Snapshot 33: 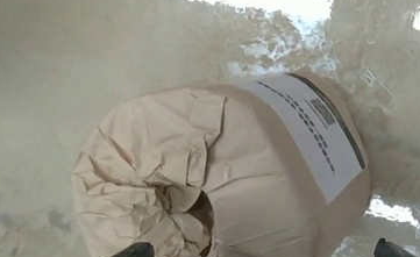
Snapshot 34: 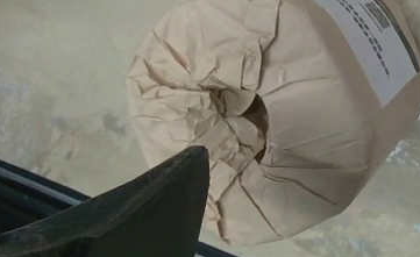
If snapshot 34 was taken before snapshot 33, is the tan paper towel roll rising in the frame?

no

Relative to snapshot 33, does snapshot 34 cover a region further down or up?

down

